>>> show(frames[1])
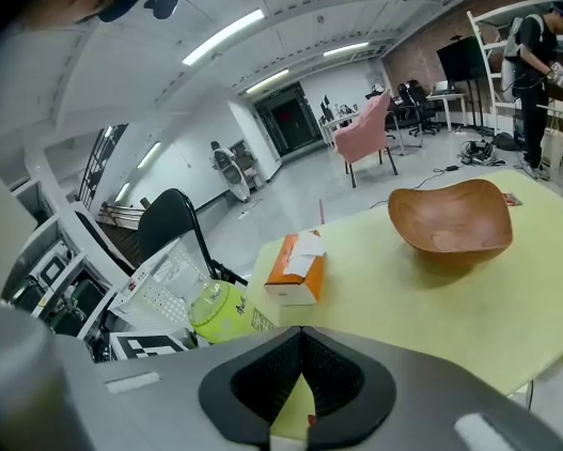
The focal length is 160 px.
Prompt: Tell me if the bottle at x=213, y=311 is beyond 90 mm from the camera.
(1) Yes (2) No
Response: (1)

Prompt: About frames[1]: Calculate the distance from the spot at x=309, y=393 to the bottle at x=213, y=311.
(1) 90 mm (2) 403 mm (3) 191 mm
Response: (3)

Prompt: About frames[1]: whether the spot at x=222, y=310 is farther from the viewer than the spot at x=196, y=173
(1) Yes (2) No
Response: (2)

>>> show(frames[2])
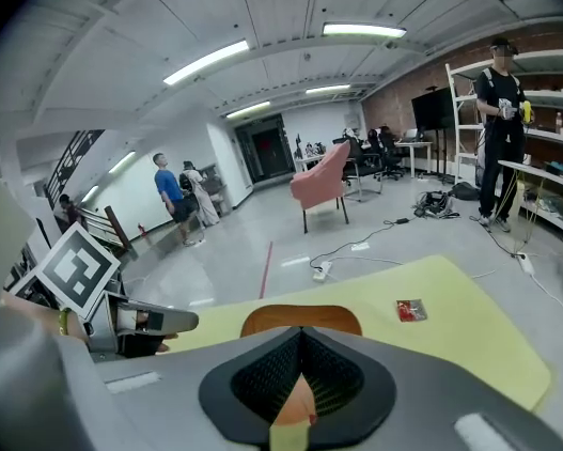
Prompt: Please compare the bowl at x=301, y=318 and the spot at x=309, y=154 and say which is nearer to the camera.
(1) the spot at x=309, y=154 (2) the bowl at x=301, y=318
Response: (2)

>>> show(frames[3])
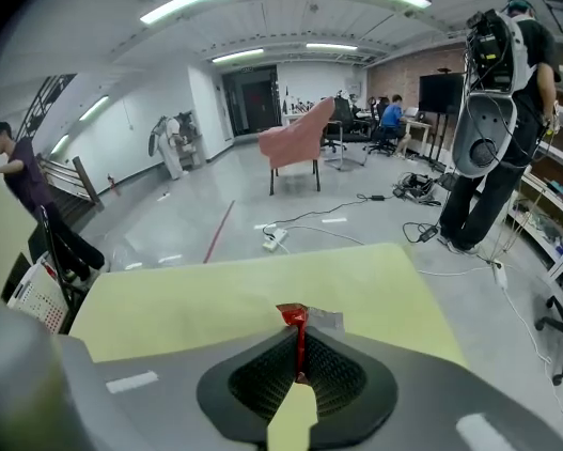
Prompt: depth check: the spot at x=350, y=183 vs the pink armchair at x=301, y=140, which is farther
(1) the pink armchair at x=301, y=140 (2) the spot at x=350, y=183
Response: (2)

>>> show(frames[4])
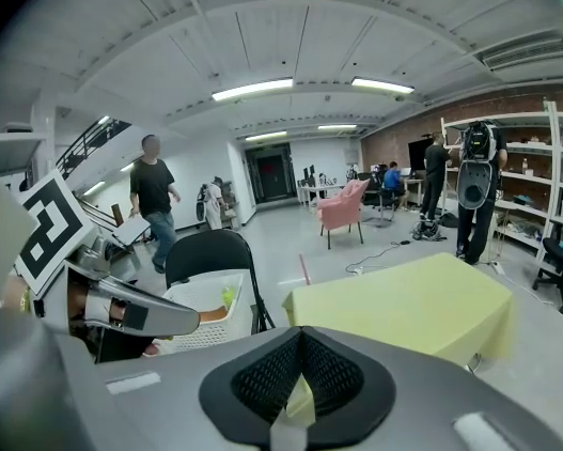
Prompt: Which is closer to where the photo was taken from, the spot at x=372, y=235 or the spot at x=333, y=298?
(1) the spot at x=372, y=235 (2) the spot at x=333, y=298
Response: (2)

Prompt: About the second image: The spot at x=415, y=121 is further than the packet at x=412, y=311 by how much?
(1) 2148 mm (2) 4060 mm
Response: (1)

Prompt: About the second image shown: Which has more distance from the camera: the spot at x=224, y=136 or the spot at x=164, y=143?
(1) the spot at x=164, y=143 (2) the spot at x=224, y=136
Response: (2)

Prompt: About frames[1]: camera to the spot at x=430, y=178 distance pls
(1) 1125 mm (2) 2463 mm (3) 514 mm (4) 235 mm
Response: (1)

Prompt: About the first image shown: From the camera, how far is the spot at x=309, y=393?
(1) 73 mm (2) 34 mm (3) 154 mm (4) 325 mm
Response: (3)

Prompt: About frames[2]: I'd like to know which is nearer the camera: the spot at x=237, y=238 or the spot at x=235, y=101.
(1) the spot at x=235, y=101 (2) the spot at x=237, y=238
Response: (2)

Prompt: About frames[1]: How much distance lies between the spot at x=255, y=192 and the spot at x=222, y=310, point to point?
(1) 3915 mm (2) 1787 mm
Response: (1)

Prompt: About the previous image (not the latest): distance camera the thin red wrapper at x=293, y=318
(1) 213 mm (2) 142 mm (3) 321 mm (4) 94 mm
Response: (4)

